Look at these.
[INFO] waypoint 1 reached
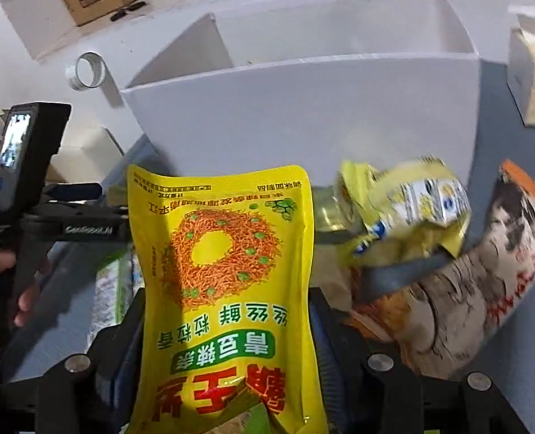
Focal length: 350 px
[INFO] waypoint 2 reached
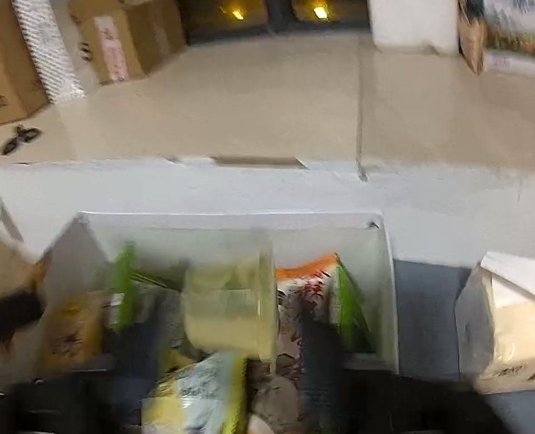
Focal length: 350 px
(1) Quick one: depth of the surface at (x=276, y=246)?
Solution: 0.285 m
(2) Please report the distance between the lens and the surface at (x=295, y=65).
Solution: 0.519 m
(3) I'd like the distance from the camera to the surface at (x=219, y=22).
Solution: 0.749 m
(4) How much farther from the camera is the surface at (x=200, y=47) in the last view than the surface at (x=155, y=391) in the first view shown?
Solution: 0.648 m
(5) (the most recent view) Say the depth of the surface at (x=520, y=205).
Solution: 0.265 m
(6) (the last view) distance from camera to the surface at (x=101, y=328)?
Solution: 0.234 m
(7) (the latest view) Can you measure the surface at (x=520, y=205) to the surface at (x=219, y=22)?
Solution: 0.761 m
